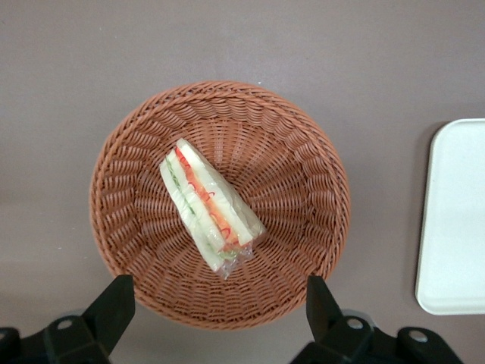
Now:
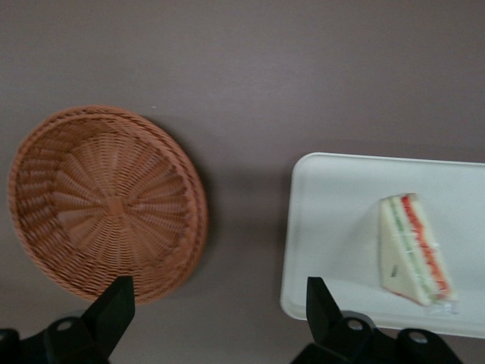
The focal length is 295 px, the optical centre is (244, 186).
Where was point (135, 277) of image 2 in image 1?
[245, 292]
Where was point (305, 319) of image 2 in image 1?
[442, 314]
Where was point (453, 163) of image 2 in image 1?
out of view
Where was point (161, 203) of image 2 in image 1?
[274, 199]
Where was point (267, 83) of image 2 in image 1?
[399, 41]
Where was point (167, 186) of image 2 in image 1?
[282, 178]
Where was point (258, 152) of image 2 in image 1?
[387, 126]
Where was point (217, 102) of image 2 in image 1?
[338, 70]
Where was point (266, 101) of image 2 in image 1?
[397, 64]
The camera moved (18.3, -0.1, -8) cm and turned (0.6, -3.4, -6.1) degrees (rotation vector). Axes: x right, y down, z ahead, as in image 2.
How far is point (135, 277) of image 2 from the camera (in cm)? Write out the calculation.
Match in image 1: (245, 292)
Lens distortion: small
Without the rotation = (245, 292) rotated by (-0.6, 3.4, 6.1) degrees = (251, 296)
Shift in x = 251 - 135 = 116 px
Pixels from centre = 251 - 244 = 7 px
Depth = (focal length × move right - pixels from centre × move ahead) / shift = (295 × 18.3 - 7 × (-8)) / 116 = (5398.5 - (-56)) / 116 = 5454.5 / 116 = 47.0 cm
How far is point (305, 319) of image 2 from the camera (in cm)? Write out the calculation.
Match in image 1: (442, 314)
Lens distortion: small
Without the rotation = (442, 314) rotated by (-0.6, 3.4, 6.1) degrees = (454, 345)
Shift in x = 454 - 305 = 149 px
Pixels from centre = 454 - 244 = 210 px
Depth = (focal length × move right - pixels from centre × move ahead) / shift = (295 × 18.3 - 210 × (-8)) / 149 = (5398.5 - (-1680)) / 149 = 7078.5 / 149 = 47.5 cm
